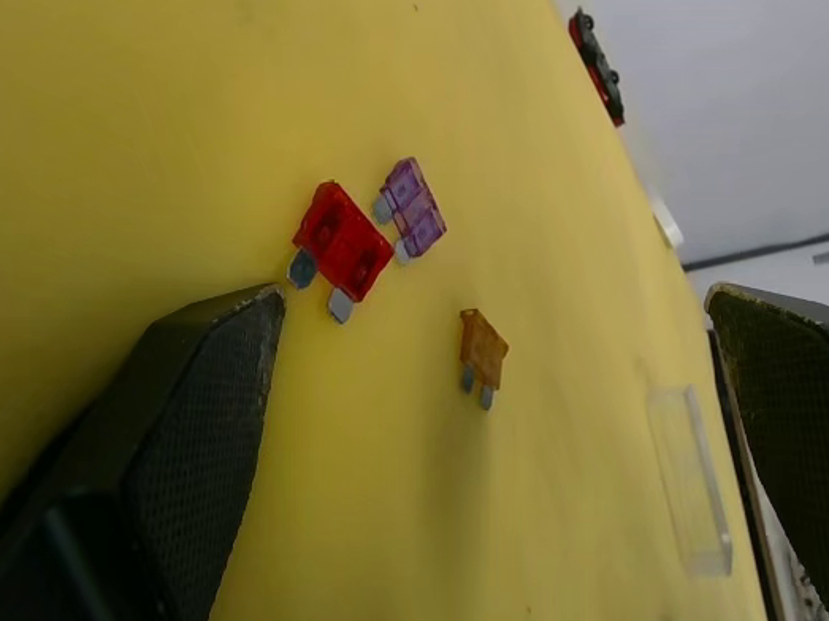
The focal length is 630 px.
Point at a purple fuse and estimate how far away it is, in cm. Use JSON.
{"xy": [406, 201], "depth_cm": 13.9}
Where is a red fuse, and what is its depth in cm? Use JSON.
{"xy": [338, 241], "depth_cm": 11.5}
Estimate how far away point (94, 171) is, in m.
0.08
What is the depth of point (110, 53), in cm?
8.4
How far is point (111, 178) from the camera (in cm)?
7.9
